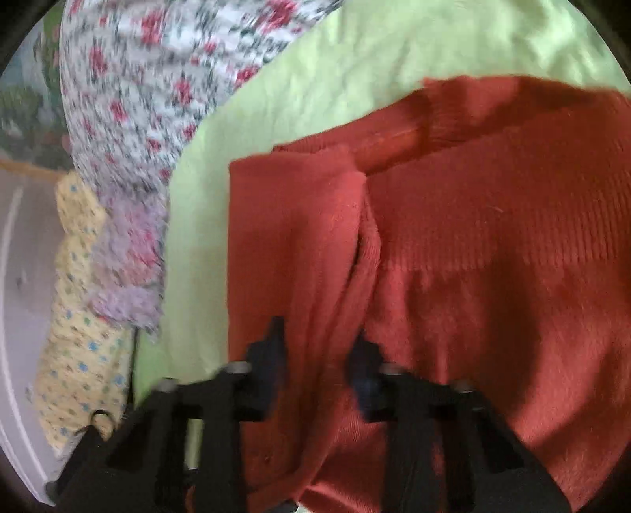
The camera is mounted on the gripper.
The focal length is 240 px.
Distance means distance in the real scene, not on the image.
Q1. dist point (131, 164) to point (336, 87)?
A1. 19.0in

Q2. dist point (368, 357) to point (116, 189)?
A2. 29.3in

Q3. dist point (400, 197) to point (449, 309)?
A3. 2.3in

